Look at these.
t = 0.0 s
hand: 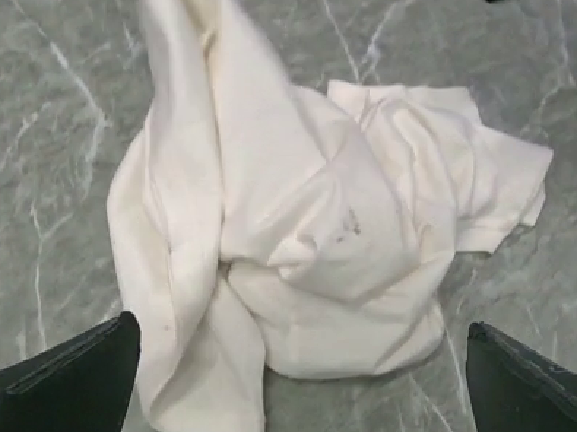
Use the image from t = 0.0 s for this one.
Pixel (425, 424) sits 383 millimeters from the camera.
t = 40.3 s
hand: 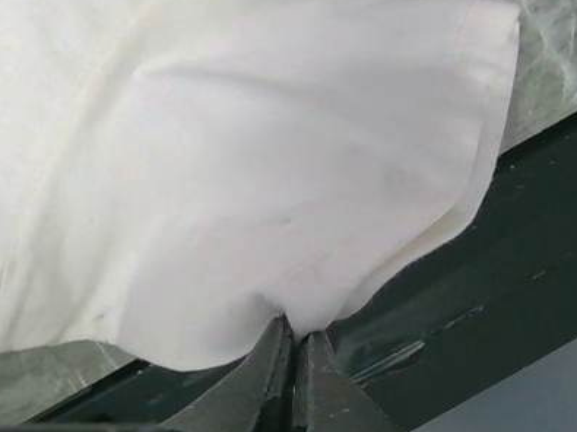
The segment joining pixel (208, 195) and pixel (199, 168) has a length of 11 millimeters.
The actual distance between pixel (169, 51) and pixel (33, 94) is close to 52 millimeters.
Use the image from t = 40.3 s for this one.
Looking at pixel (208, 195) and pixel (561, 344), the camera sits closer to pixel (208, 195).
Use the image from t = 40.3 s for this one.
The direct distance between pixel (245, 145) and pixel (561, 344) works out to 209 millimeters.
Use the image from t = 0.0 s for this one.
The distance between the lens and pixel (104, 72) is 506 millimeters.
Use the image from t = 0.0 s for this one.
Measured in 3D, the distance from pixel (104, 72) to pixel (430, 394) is 375 millimeters.
